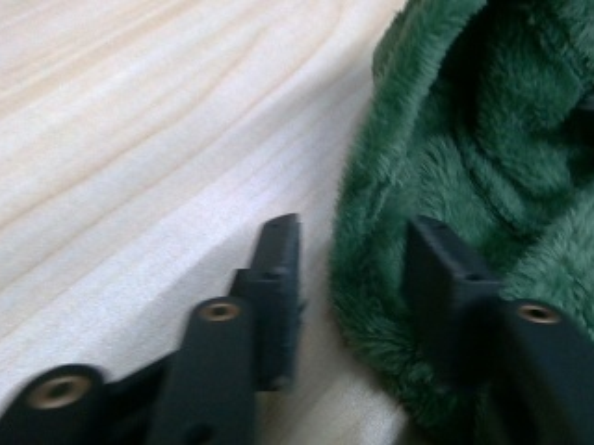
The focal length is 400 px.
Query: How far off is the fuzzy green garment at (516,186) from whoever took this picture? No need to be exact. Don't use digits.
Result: five inches
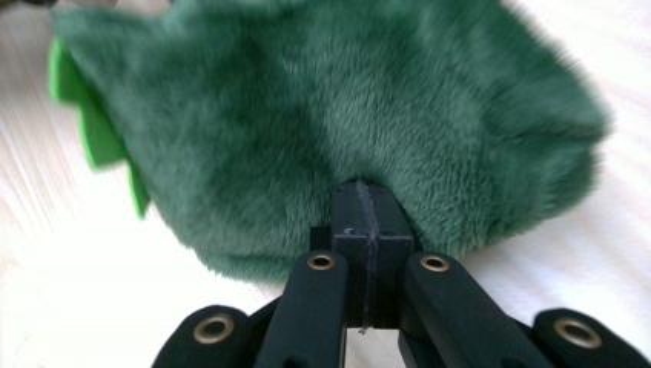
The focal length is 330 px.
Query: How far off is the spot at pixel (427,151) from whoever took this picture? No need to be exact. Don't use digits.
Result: three inches
